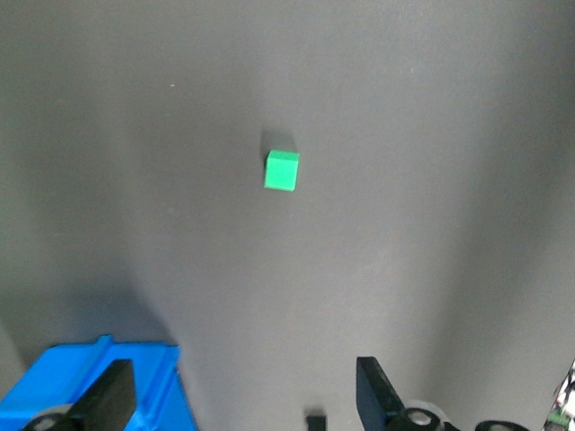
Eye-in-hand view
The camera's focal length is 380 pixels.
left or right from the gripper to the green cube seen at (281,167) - Right
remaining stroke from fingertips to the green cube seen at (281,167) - 283 millimetres
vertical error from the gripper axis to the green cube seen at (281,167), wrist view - Up: 121 millimetres
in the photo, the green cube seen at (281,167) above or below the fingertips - Above
